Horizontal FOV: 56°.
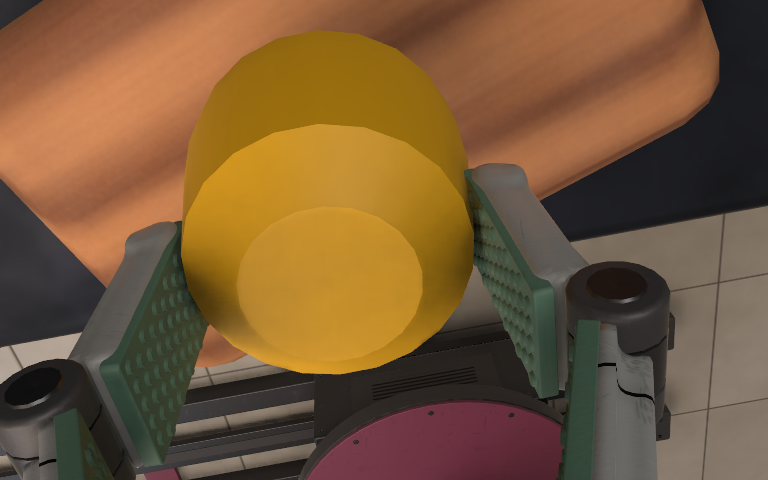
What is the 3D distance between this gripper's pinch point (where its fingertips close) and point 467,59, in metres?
0.101

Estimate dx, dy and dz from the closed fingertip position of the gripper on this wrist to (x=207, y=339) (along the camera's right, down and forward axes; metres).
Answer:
(-0.057, 0.033, 0.117)

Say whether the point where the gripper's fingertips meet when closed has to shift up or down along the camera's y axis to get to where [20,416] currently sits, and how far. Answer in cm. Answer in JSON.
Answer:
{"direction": "down", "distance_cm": 2.2}

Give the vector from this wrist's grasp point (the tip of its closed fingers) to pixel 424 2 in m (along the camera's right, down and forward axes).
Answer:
(0.023, -0.077, 0.061)

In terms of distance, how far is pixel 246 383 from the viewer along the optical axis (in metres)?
1.256

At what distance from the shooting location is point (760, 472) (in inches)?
58.92

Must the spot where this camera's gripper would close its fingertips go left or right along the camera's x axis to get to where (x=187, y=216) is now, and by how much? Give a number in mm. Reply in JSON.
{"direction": "left", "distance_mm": 27}

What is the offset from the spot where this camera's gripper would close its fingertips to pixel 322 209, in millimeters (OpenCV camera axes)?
(0, -10, -28)

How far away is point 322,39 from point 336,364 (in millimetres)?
74

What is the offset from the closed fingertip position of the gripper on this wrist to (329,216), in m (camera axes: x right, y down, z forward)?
(0.001, -0.009, -0.027)

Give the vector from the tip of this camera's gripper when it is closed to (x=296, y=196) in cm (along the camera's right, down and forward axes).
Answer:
(-0.5, -1.3, -2.7)

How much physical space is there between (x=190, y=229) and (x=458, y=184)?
0.054m

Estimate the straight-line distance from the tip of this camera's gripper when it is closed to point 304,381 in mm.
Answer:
1110

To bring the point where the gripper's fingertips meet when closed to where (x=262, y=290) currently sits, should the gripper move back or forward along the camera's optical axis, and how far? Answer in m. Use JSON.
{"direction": "back", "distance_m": 0.020}

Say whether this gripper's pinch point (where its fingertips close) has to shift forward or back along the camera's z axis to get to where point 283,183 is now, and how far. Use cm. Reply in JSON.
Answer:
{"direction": "back", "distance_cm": 2.7}

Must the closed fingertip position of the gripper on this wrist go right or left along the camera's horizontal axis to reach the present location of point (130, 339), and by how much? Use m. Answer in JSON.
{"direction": "left", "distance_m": 0.033}

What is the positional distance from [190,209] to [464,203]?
2.12 inches

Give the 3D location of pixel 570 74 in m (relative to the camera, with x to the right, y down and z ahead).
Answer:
(0.061, -0.054, 0.234)

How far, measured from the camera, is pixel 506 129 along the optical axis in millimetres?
241

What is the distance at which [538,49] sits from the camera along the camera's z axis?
0.750 ft
